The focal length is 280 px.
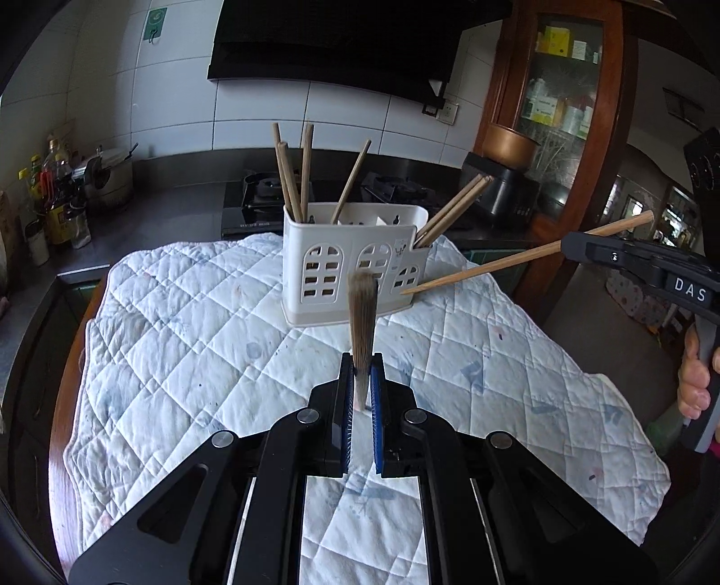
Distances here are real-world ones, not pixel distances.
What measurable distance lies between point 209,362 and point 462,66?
4.608 ft

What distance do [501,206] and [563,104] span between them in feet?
2.075

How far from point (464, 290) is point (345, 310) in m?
0.249

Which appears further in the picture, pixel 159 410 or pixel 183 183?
pixel 183 183

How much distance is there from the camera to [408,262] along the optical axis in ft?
1.179

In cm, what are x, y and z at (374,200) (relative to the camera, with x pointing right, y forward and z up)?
(3.6, 88.4, 30.0)

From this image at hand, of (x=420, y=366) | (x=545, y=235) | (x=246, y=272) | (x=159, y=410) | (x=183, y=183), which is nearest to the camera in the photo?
(x=159, y=410)

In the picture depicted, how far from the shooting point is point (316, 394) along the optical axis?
3.79 inches

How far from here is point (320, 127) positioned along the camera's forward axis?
0.896m

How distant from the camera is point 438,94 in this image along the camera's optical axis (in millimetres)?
896

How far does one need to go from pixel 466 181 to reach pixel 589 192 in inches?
19.94

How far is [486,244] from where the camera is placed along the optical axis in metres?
0.830

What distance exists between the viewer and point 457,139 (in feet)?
3.723

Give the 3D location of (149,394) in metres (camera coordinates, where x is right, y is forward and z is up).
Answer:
(-0.231, 0.218, -0.111)

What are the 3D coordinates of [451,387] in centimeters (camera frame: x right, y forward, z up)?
(10.8, 31.3, -11.7)

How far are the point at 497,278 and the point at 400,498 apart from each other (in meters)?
0.929

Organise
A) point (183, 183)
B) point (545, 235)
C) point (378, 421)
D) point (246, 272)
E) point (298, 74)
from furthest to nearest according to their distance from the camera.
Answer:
point (545, 235) > point (183, 183) > point (298, 74) > point (246, 272) > point (378, 421)

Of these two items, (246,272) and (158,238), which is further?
(158,238)

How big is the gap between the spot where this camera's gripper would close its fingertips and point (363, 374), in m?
0.011

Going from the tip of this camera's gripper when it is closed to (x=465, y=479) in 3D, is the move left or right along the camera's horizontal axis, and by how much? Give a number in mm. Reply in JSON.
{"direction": "right", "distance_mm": 25}

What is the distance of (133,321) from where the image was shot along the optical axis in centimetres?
28.0

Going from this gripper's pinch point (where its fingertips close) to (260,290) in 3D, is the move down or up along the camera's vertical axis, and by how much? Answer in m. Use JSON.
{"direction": "up", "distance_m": 0.035}

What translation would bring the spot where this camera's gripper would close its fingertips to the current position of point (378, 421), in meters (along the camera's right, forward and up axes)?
(0.005, -0.050, -0.006)

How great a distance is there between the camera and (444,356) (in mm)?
353

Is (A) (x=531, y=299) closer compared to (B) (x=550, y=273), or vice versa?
(B) (x=550, y=273)

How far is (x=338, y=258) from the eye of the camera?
305mm

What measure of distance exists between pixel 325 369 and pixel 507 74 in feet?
4.803
